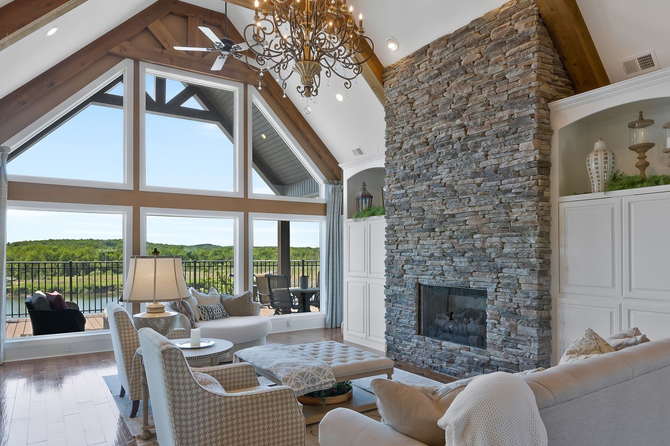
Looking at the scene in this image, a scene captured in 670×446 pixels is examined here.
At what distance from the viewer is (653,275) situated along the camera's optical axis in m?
3.57

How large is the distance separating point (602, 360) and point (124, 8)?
640 cm

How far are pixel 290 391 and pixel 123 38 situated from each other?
574cm

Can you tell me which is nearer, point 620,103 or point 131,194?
point 620,103

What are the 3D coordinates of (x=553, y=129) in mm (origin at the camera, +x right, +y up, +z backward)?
(1983, 843, -4335)

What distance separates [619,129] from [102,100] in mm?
6169

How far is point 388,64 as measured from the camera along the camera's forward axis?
19.7 ft

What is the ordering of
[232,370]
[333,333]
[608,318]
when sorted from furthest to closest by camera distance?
[333,333], [608,318], [232,370]

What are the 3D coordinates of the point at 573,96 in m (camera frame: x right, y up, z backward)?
(2.07, 1.10, -4.17)

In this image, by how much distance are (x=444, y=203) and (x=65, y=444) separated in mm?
3986

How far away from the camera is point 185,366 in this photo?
2230 millimetres

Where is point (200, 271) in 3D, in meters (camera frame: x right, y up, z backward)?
(-2.02, -0.74, -7.09)

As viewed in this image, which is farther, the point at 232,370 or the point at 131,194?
the point at 131,194

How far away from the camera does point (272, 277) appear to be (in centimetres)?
774

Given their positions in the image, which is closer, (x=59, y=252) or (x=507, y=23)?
(x=507, y=23)

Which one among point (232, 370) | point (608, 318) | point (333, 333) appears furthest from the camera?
point (333, 333)

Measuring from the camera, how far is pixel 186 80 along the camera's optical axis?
7.16 m

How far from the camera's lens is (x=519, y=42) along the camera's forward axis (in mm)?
4385

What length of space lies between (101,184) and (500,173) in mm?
5002

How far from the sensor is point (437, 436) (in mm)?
1619

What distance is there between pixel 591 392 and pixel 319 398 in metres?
2.50

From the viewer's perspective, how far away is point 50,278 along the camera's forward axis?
6.15 m

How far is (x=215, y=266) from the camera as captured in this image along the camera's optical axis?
7.21 m
